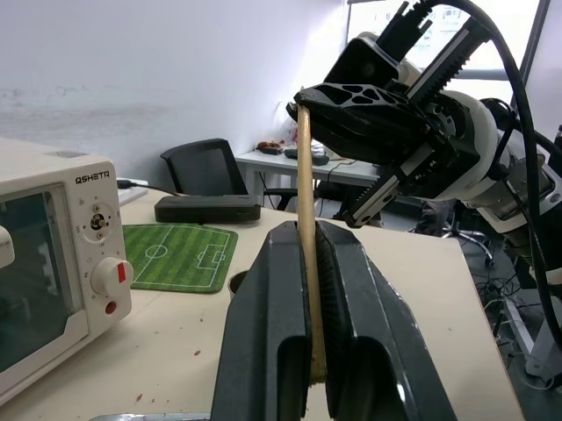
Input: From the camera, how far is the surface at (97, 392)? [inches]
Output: 11.6 inches
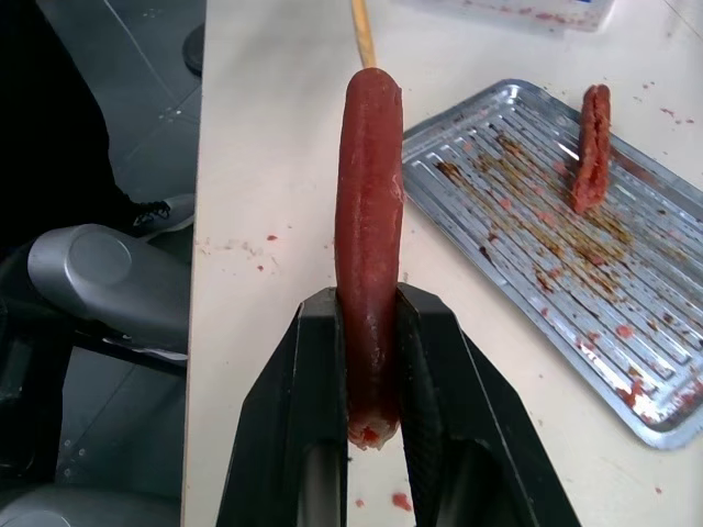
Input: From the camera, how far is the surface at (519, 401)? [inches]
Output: 2.5 inches
